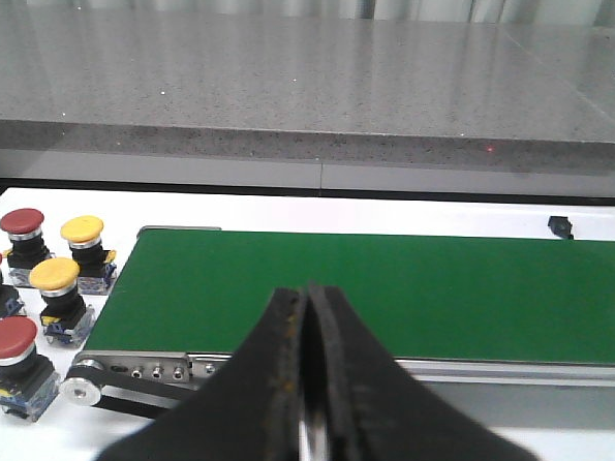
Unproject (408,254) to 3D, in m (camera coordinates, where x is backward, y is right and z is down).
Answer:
(-0.462, 0.092, 0.022)

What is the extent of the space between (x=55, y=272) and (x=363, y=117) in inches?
15.97

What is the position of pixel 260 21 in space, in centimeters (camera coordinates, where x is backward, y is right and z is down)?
(-109.1, -10.2, -45.8)

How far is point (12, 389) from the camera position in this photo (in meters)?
0.374

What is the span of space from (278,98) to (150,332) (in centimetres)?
42.0

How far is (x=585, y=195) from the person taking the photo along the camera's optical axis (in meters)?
0.663

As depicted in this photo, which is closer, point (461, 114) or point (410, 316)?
point (410, 316)

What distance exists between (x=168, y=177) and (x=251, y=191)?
0.110 metres

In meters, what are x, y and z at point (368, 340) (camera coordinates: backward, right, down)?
(-0.092, 0.011, 0.020)

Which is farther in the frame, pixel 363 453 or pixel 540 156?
pixel 540 156

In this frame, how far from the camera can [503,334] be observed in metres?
0.385

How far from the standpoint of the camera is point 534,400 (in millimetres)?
423

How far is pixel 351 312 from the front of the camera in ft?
0.339

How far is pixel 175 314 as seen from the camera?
0.396 meters

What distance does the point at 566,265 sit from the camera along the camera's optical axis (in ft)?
1.483

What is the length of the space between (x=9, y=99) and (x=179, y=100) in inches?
8.74

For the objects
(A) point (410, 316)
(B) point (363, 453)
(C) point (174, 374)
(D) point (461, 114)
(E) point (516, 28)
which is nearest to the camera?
(B) point (363, 453)

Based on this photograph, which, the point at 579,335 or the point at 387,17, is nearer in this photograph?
the point at 579,335

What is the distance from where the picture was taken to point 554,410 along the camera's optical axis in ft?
1.361

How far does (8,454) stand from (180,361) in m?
0.143

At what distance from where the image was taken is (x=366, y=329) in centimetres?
9.6

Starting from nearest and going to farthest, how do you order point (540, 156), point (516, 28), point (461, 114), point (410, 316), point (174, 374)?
point (174, 374) < point (410, 316) < point (540, 156) < point (461, 114) < point (516, 28)

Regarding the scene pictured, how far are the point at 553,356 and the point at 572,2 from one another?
1.059 meters
